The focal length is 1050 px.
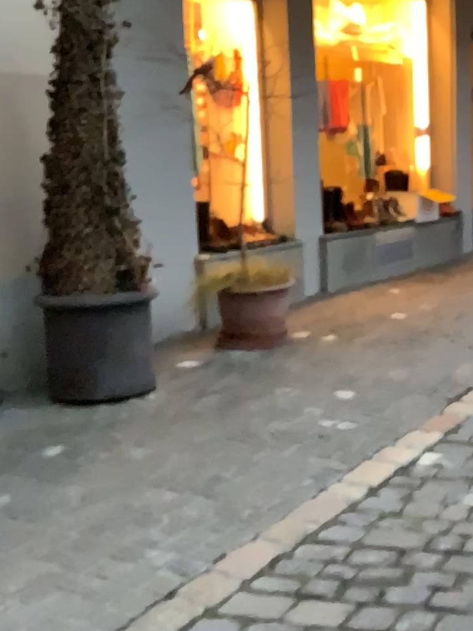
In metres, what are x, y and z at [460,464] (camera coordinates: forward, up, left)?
(4.00, -0.58, -0.86)

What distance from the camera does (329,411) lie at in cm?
474

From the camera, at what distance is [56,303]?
5.00 m

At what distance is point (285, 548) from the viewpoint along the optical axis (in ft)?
11.2

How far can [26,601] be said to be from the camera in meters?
3.12

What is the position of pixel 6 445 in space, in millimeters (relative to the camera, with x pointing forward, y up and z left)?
(4482, -537, 949)

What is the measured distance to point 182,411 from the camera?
15.8ft

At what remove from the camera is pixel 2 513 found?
148 inches

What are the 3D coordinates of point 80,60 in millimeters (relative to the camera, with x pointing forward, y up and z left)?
(4891, 1192, 727)

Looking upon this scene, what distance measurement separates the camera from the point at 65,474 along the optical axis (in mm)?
4104

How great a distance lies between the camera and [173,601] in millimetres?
3087

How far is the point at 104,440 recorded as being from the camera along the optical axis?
4484 millimetres
